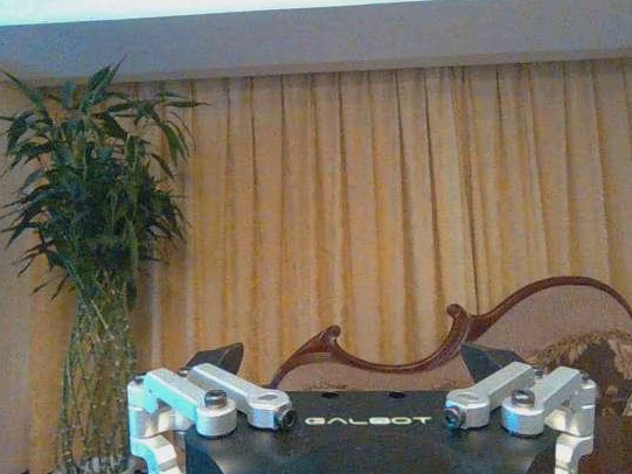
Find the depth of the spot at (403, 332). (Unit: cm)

roughly 257.1cm

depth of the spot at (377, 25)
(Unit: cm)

roughly 213.7cm

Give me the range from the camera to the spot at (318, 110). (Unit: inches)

roughly 108.0in

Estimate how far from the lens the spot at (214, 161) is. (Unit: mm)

roughly 2756mm

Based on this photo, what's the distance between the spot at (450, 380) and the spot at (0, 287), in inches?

roughly 93.3in

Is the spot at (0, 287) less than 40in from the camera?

nope

